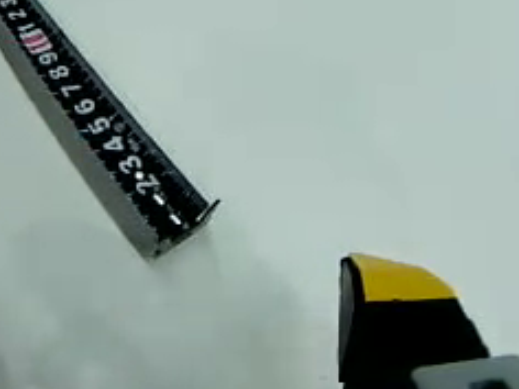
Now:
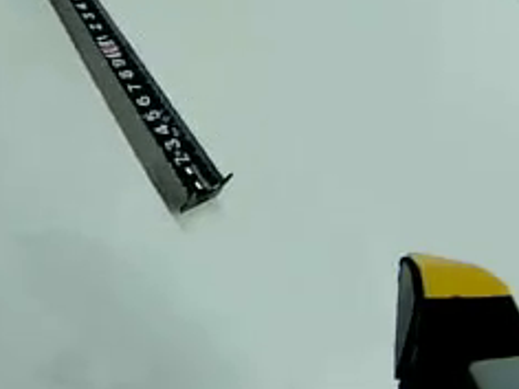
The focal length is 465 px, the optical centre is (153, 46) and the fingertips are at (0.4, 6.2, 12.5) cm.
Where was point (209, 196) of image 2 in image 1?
[190, 232]
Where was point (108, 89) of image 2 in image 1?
[37, 93]
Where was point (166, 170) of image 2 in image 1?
[125, 205]
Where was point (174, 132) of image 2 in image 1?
[132, 146]
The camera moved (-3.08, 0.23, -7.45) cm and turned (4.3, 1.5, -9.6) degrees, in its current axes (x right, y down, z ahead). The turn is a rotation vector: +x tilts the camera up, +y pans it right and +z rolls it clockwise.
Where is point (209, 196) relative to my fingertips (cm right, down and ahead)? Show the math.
In image 1: (190, 232)
Lens distortion: significant, but it mostly cancels in the depth
Corrected for the turn = (190, 232) rotated by (-4.3, -1.5, 9.6) degrees = (143, 276)
Disparity in y = 276 - 196 = 80 px
Pixels from centre = 276 - 46 = 230 px
Depth = (focal length * move down - pixels from centre * move ahead) / disparity = (465 * 0.23 - 230 * (-7.45)) / 80 = (106.95 - (-1713.5)) / 80 = 1820.45 / 80 = 22.8 cm
Right of the camera ~ 2.9 cm
Down from the camera ~ 7.6 cm
From the fingertips = (right, down, depth) - fingertips = (2.9, 7.6, 22.8) - (0.4, 6.2, 12.5) = (2.5, 1.4, 10.3) cm
Between the fingers? no
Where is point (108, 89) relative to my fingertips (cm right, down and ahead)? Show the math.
In image 1: (37, 93)
Lens distortion: small
Corrected for the turn = (37, 93) rotated by (-4.3, -1.5, 9.6) degrees = (14, 107)
Disparity in x = 14 - 108 = -94 px
Pixels from centre = 14 - 153 = -139 px
Depth = (focal length * move right - pixels from centre * move ahead) / disparity = (465 * (-3.08) - (-139) * (-7.45)) / (-94) = (-1432.2 - 1035.55) / (-94) = -2467.75 / (-94) = 26.3 cm
Right of the camera = (x - centre x) * depth / focal length = (108 - 153) * 26.3 / 465 = -2.5 cm
Down from the camera = (y - centre y) * depth / focal length = (89 - 46) * 26.3 / 465 = 2.4 cm
From the fingertips = (right, down, depth) - fingertips = (-2.5, 2.4, 26.3) - (0.4, 6.2, 12.5) = (-2.9, -3.8, 13.8) cm
Between the fingers? no
